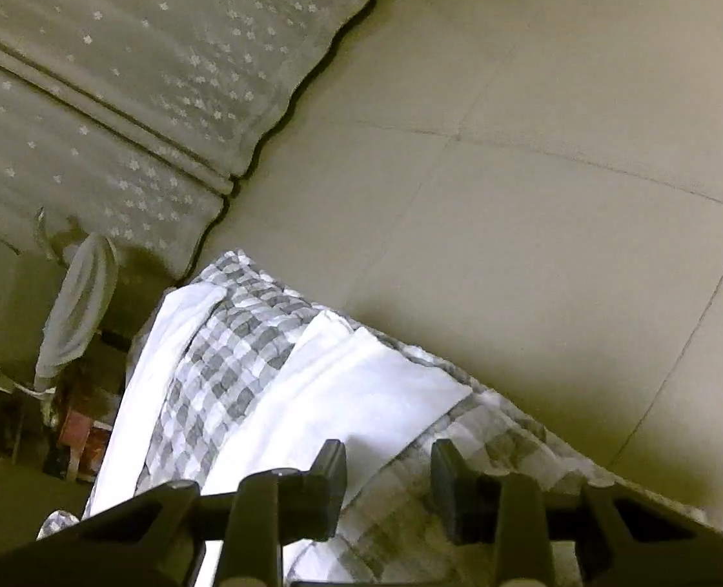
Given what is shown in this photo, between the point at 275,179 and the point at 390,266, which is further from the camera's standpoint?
the point at 275,179

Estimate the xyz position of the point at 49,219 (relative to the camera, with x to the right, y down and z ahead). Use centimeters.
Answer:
(-117.5, -30.3, 152.3)

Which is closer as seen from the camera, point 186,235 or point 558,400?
point 558,400

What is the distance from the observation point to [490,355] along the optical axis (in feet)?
2.109

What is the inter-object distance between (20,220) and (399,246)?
148.1 cm

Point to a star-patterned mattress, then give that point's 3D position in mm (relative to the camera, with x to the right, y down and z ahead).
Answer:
(90, 69), at (-965, -818, 1379)

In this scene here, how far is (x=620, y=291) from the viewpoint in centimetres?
53.1

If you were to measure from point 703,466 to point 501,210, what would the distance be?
0.505m

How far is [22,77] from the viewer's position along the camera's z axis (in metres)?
1.267

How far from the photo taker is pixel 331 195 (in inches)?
48.53

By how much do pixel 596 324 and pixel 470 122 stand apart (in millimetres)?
553

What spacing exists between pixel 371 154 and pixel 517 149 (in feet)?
1.534

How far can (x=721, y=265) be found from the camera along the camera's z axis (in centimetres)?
43.6

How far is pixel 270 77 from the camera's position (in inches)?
66.82

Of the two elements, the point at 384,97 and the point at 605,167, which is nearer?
the point at 605,167

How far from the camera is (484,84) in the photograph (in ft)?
3.119

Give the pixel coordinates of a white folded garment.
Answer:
(368,378)

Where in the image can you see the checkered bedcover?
(226, 359)

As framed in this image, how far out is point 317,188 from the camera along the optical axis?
1.313m

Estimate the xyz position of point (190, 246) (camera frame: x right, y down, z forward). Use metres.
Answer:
(-0.676, -0.193, 1.814)
